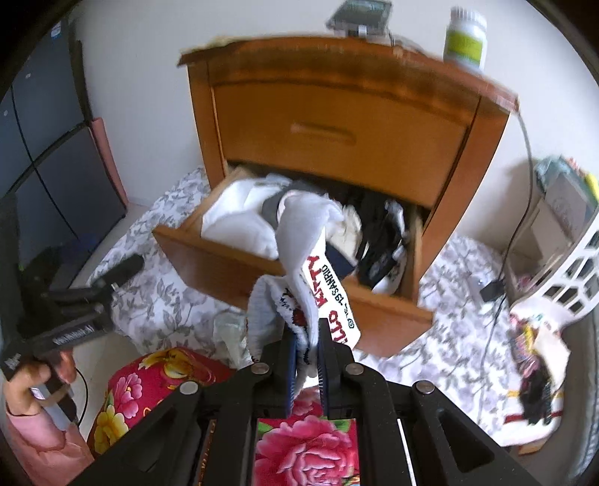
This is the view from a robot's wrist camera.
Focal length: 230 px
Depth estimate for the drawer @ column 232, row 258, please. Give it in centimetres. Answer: 24.8 centimeters.
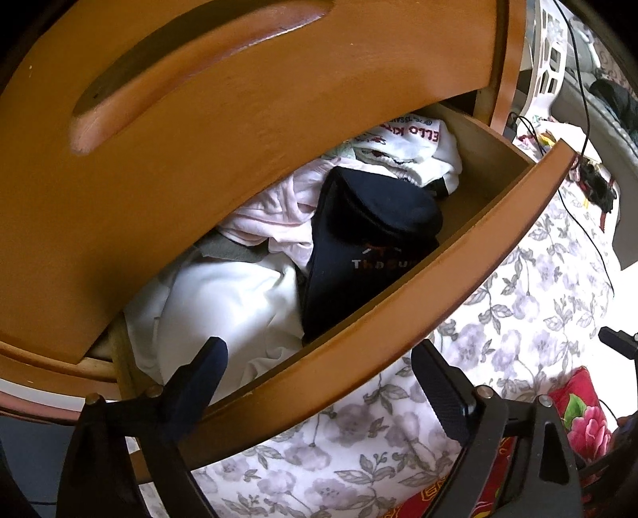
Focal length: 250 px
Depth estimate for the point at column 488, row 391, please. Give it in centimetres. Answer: 6.0 centimeters.
